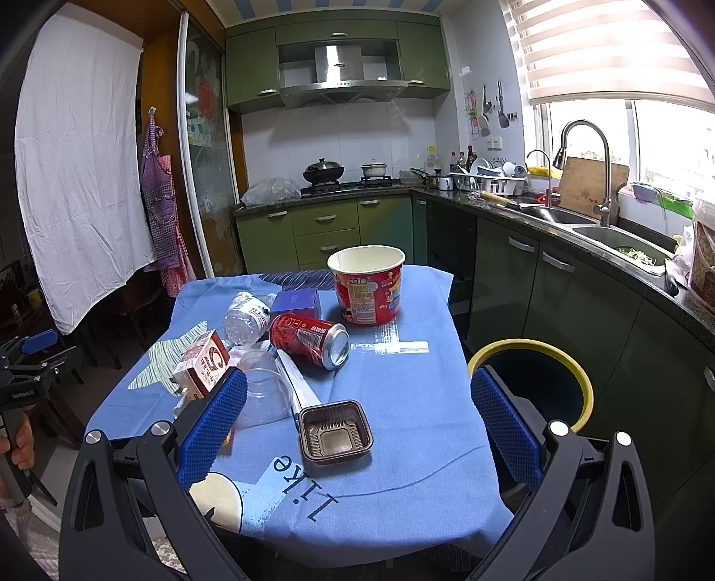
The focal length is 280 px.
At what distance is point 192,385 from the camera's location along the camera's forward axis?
28.1 centimetres

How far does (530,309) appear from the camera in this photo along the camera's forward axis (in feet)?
2.666

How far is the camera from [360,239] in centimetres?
200.4

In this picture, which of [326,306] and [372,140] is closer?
[326,306]

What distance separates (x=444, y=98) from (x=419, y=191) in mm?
1051

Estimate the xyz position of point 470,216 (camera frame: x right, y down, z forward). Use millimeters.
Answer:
(529, -360, 1140)

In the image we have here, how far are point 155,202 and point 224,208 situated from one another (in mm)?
616

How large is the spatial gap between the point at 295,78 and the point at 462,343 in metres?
2.513

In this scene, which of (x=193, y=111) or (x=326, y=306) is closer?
(x=326, y=306)

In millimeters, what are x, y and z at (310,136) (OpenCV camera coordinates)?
(-387, -1395, 2126)

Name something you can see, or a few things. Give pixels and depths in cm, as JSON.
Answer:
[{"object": "brown plastic tray", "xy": [335, 431], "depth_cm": 28.1}, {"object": "yellow-rimmed bin", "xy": [576, 389], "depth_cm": 33.4}]

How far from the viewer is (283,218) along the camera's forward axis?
1870mm

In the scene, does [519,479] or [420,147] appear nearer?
[519,479]

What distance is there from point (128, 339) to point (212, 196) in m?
1.392

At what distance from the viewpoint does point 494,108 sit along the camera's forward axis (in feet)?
4.602

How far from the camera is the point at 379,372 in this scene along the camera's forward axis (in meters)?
0.372

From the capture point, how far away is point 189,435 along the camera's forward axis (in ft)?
0.212

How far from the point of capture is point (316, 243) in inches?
77.92
